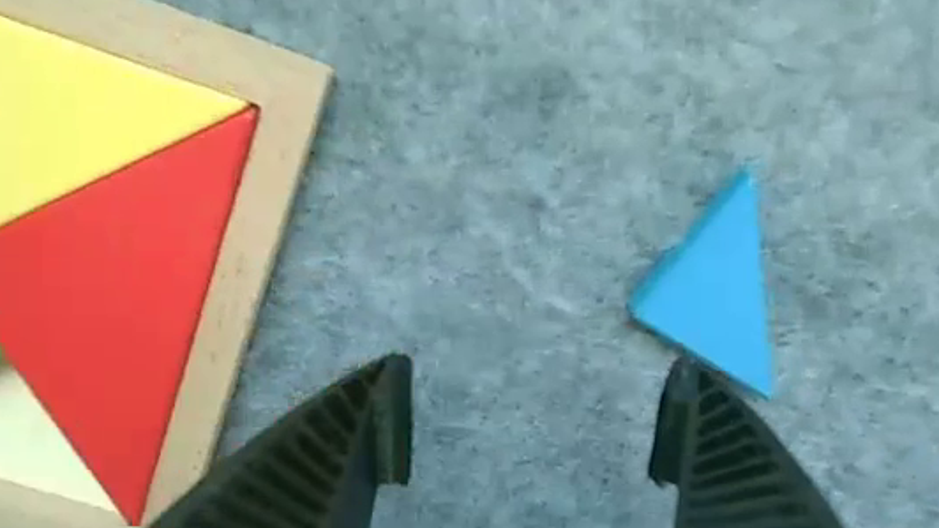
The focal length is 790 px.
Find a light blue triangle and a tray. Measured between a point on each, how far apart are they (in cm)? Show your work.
Light blue triangle: at (717, 292), depth: about 14.9 cm
Tray: at (276, 239), depth: about 14.5 cm
Gap in the image plane: about 8.2 cm
Depth gap = 14.9 - 14.5 = 0.4 cm
Straight-line distance = sqrt(gap in the image plane^2 + depth gap^2) = sqrt(8.2^2 + 0.4^2) = 8.2 cm
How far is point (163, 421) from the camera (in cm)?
15.7
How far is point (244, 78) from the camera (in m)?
0.136
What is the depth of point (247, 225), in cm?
14.4
